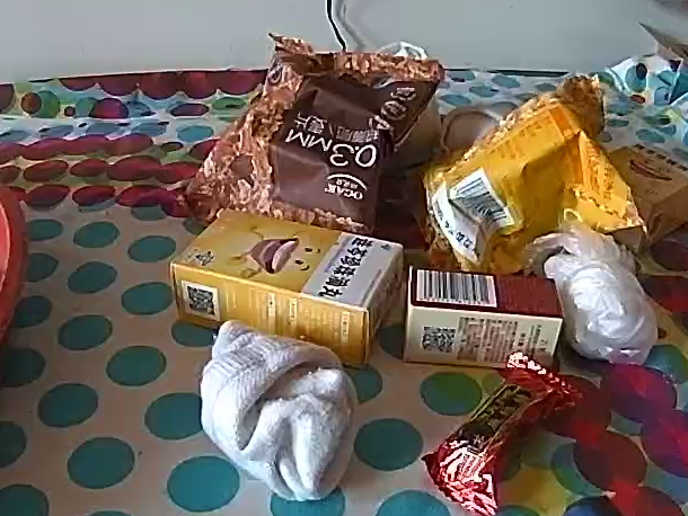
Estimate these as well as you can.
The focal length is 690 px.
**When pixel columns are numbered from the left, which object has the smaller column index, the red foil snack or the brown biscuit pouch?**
the brown biscuit pouch

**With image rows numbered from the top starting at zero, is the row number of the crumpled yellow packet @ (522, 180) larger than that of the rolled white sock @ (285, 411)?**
no

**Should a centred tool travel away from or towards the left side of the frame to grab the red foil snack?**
away from

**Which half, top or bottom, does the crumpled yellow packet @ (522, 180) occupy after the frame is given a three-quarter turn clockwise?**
top

